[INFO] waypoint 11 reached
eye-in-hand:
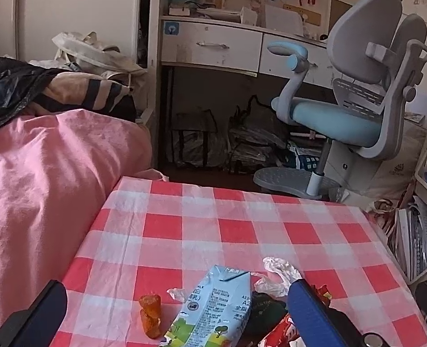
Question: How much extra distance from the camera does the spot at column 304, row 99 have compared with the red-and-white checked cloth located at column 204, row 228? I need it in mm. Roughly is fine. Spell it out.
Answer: Four hundred twenty-five millimetres

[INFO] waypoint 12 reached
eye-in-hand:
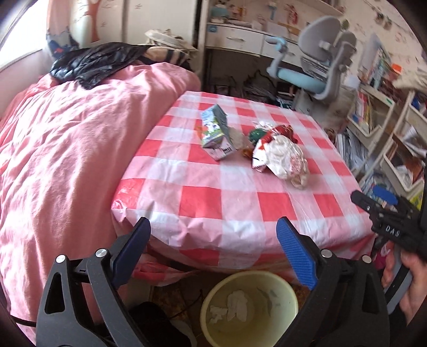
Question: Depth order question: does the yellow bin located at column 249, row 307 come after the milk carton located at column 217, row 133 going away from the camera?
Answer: Yes

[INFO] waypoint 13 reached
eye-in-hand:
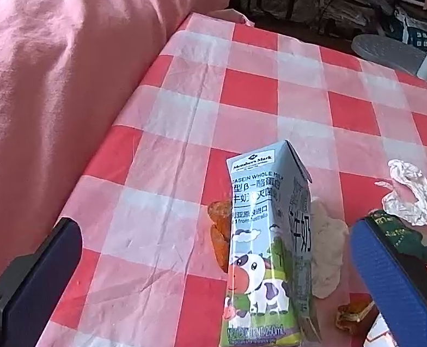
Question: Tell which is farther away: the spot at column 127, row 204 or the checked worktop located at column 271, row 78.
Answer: The checked worktop located at column 271, row 78

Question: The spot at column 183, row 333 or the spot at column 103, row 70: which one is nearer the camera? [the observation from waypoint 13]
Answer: The spot at column 183, row 333

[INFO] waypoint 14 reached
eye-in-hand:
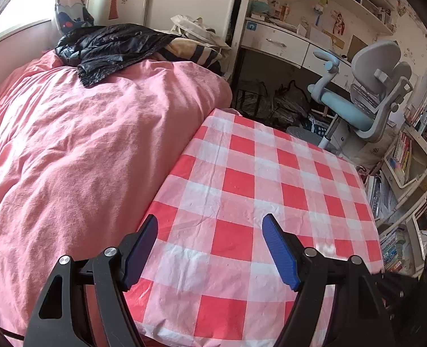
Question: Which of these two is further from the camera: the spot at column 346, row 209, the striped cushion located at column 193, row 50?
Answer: The striped cushion located at column 193, row 50

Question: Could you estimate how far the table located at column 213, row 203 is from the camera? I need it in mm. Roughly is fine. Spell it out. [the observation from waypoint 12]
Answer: Two hundred nineteen millimetres

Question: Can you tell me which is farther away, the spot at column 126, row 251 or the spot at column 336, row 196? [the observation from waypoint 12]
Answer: The spot at column 336, row 196

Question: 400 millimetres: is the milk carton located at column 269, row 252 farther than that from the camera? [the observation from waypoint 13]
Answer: No

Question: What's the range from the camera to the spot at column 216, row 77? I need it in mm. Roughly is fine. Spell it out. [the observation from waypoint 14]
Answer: Five hundred thirty-three millimetres

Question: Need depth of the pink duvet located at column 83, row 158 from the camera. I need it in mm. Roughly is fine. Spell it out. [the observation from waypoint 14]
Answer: One hundred ninety-one millimetres

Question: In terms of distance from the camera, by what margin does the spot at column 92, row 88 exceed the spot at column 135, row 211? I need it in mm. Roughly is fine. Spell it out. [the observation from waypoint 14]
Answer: One hundred twenty-five millimetres

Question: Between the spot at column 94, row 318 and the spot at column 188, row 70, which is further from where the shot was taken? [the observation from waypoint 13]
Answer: The spot at column 188, row 70

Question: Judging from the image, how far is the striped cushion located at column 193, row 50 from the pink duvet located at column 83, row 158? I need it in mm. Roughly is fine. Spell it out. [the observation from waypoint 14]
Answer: Five hundred seventy-one millimetres

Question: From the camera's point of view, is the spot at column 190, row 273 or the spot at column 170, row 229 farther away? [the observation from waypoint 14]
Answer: The spot at column 170, row 229

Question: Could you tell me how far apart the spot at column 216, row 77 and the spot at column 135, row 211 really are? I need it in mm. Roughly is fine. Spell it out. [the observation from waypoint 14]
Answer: Five hundred ten millimetres

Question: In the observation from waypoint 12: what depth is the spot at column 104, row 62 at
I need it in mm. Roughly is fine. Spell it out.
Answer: Five hundred two millimetres

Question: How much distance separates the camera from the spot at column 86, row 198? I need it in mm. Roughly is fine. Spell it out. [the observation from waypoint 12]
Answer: One hundred seventy-one millimetres

